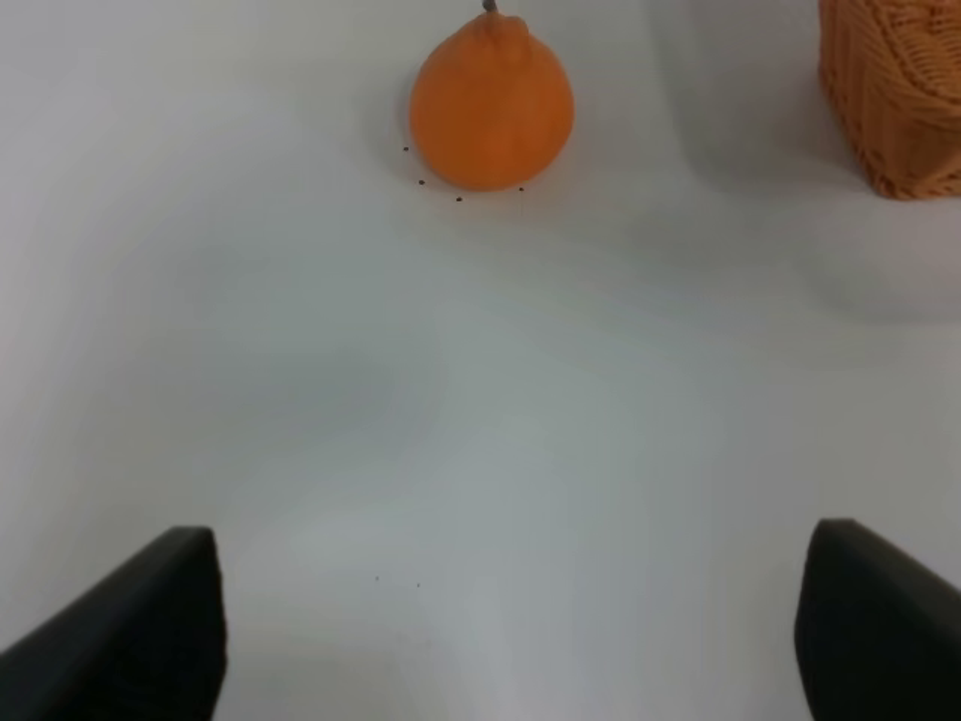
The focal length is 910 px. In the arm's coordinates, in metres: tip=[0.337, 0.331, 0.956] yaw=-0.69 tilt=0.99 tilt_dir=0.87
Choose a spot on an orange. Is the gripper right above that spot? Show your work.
Orange: pixel (491, 105)
Where the gripper would land: below the picture
Error right in the picture ≈ 0.003 m
Error up in the picture ≈ 0.296 m
Picture right, in the arm's axes = (cos(yaw), sin(yaw)) = (cos(-0.69), sin(-0.69)) = (0.771, -0.637)
Picture up, in the arm's axes = (-sin(yaw), cos(yaw)) = (0.637, 0.771)
Move = error right * picture right + error up * picture up = 0.003 * (0.771, -0.637) + 0.296 * (0.637, 0.771) = (0.191, 0.226) m
New position = tip + move = (0.337, 0.331) + (0.191, 0.226) = (0.528, 0.557) m
Distance to move = sqrt(0.191^2 + 0.226^2) = 0.296 m
Lined up (within 0.02 m)? 0.296 >= 0.02, so no
